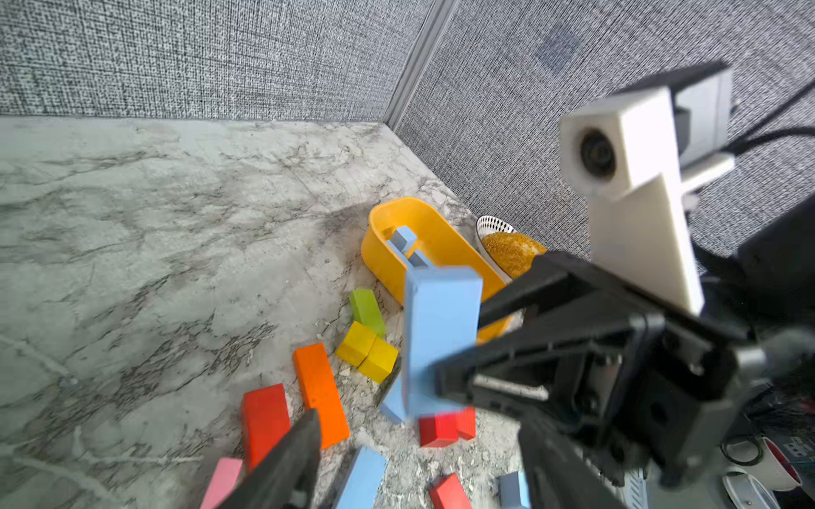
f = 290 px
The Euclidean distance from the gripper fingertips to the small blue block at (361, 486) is 19.3 cm.
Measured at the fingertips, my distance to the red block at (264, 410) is 18.1 cm.
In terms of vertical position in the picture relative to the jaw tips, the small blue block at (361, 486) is further down.
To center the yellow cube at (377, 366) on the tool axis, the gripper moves 4.0 cm left and 13.9 cm down.
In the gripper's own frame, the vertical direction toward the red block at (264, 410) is down.
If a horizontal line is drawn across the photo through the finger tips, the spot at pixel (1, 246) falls above it.
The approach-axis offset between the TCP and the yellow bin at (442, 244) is 38.6 cm.
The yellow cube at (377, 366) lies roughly 21.1 cm from the fingertips.
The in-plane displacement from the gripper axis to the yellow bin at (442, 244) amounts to 4.6 cm right and 11.4 cm down.
